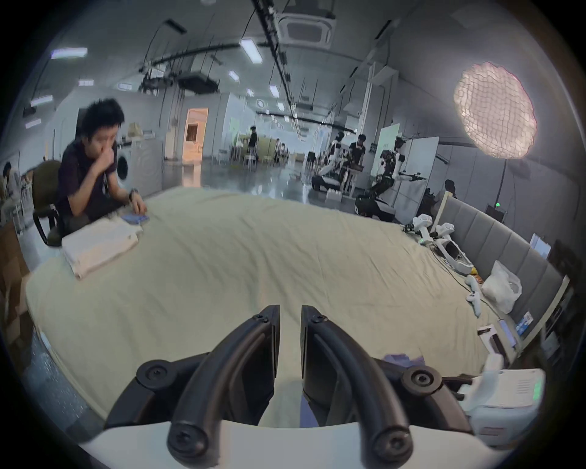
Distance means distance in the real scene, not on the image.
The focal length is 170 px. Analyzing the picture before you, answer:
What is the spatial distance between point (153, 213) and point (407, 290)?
991 millimetres

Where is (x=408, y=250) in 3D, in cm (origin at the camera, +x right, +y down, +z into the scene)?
(57.3, 7.9, 73.6)

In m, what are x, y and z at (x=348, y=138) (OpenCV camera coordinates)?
(2.173, -3.846, 5.989)

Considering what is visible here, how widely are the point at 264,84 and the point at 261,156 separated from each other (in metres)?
3.087

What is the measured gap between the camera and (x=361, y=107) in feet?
17.029

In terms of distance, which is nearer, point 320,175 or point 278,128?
point 320,175

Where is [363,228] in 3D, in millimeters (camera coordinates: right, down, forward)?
(373, -35, 881)

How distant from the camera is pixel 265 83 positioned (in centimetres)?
494.5

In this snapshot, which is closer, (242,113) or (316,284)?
(316,284)

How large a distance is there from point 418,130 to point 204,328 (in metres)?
7.961

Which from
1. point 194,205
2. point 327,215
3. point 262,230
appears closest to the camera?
point 262,230

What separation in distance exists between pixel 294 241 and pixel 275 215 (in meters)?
0.245

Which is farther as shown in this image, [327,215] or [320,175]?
[320,175]

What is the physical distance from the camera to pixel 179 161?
5274mm

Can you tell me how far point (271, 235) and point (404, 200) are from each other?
326.8 centimetres

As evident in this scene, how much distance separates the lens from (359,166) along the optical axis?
3.744m

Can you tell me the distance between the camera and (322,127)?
5886mm

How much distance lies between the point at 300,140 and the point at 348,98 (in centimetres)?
278.2

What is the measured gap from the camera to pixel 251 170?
497.0 centimetres

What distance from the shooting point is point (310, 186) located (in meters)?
4.405

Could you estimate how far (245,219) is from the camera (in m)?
0.677

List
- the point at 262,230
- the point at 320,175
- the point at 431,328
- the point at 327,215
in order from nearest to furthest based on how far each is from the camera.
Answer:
the point at 431,328
the point at 262,230
the point at 327,215
the point at 320,175

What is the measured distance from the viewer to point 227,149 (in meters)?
5.914
